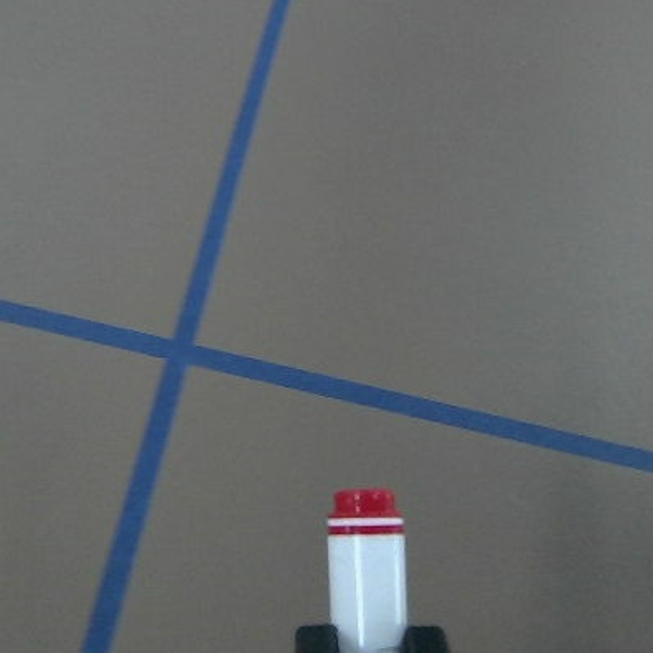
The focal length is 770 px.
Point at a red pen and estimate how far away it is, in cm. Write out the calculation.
Position in the image: (365, 563)
Endpoints: (328, 572), (405, 569)
Span in the image = sqrt((405 - 328)^2 + (572 - 569)^2) = 77 px
Real span: about 1.6 cm
Distance = focal length * real span / span in the image = 770 * 1.6 / 77 = 16.0 cm
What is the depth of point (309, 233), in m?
0.415
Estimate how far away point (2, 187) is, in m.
0.403
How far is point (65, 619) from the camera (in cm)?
29.7
